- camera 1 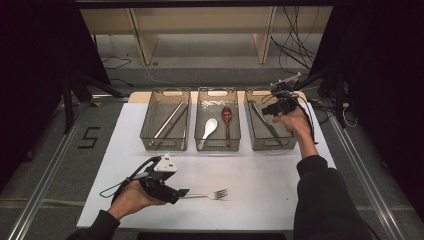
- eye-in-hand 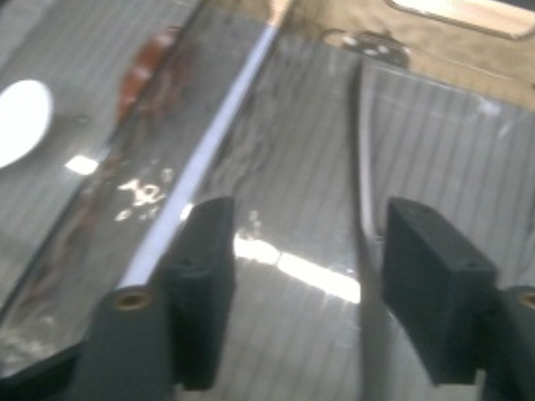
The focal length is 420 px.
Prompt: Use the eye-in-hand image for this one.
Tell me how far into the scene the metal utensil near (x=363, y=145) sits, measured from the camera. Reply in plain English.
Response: I'd estimate 24.7 cm.

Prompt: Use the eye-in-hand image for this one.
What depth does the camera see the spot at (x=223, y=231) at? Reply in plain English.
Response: Close to 8.7 cm.

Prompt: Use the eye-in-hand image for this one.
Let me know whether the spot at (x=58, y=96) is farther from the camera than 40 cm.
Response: No

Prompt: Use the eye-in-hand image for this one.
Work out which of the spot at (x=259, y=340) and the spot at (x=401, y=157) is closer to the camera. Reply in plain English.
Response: Should be the spot at (x=259, y=340).

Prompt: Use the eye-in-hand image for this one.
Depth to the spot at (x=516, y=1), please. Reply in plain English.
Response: Its depth is about 21.1 cm.

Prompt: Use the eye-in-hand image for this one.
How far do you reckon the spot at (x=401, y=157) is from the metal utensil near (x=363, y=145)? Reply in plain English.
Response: They're about 2.4 cm apart.

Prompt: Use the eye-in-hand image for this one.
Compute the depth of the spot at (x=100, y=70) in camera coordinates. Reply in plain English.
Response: It's roughly 27.4 cm from the lens.

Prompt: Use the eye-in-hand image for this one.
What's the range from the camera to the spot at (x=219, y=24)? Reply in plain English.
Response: About 21.9 cm from the camera.

